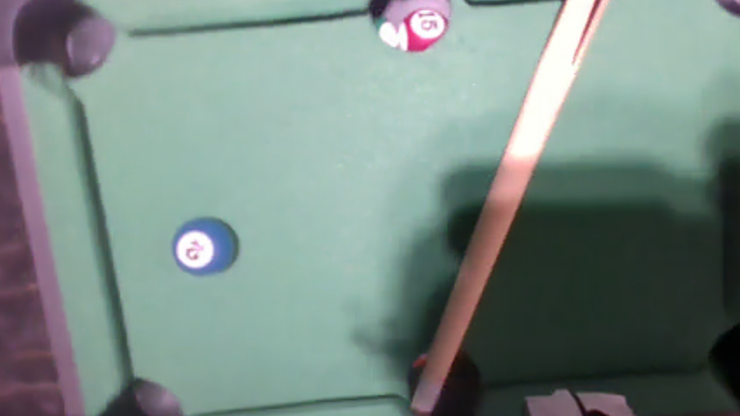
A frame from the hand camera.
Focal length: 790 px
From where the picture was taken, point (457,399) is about thirty-six centimetres away.
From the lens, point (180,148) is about thirty-six centimetres away.
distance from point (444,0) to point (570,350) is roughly seventeen centimetres
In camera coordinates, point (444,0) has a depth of thirty-seven centimetres.
